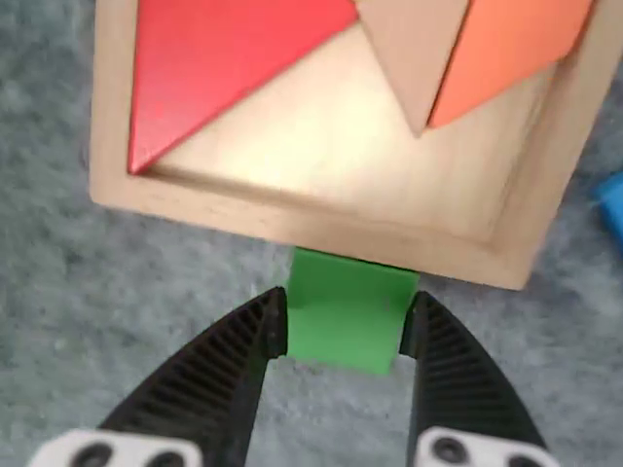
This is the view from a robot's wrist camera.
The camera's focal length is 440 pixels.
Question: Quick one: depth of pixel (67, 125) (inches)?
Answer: around 4.9 inches

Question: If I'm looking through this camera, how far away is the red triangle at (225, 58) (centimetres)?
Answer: around 11.3 centimetres

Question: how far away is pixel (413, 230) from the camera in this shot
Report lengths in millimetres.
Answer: around 127 millimetres

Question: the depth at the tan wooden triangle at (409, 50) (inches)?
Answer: around 4.4 inches

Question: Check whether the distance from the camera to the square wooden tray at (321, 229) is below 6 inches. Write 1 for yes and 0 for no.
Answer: 1

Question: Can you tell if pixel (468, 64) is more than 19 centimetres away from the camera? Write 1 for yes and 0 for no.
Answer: 0

